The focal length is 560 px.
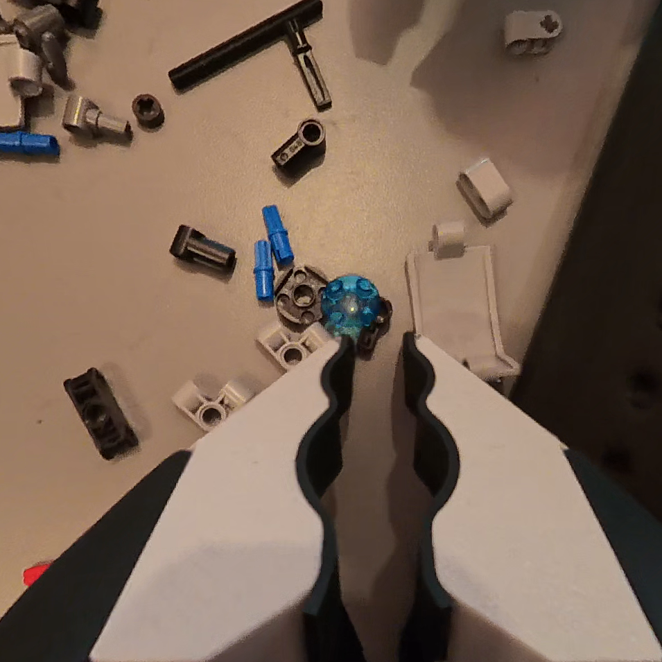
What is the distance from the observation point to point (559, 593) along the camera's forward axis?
0.211ft

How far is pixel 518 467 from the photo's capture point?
0.086 m

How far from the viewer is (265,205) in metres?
0.163

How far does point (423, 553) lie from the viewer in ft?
0.236

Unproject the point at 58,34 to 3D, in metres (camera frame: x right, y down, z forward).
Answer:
(-0.070, -0.076, 0.167)

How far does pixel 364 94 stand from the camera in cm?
16.9

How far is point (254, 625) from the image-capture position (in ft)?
0.209

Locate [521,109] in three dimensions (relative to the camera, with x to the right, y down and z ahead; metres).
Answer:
(0.057, -0.063, 0.168)

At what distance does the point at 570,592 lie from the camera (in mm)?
64

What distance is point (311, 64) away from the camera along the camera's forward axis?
6.49 inches

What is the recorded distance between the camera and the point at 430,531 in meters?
0.075

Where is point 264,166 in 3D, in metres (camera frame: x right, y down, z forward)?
(-0.017, -0.044, 0.165)
